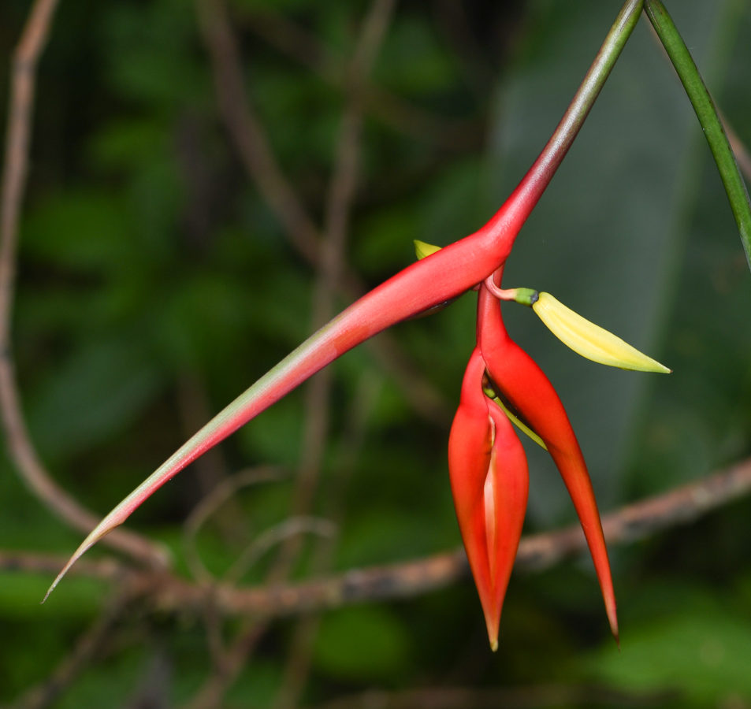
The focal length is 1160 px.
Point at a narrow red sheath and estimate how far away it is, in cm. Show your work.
Position in the image: (547, 427)
Endpoints: (481, 288), (616, 638)
Size in pixels = √((616 - 481)² + (638 - 288)²) = 375 px
Real size ≈ 8.3 cm
Distance = focal length × real size / size in pixels = 1160 × 8.3 / 375 = 25.7 cm
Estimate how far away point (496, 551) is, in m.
0.27
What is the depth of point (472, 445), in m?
0.26
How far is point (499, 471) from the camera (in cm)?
26.6
